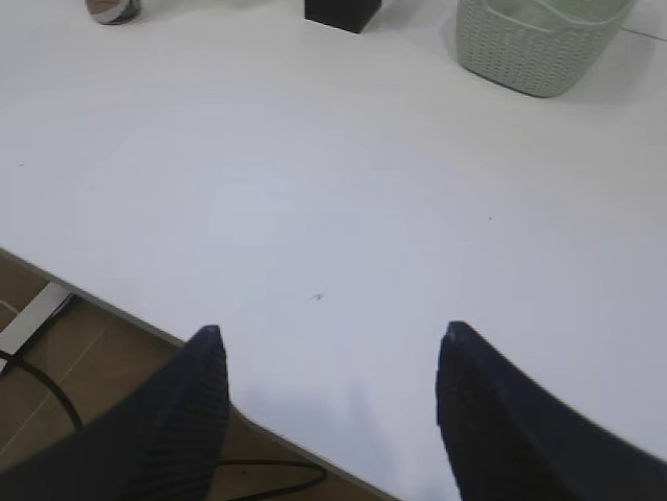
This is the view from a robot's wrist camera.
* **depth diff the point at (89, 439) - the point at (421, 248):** -32.9 cm
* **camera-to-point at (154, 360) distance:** 106.3 cm
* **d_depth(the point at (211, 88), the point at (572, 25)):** 6.8 cm
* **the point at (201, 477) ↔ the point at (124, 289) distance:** 30.1 cm
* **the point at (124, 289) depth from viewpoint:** 37.1 cm
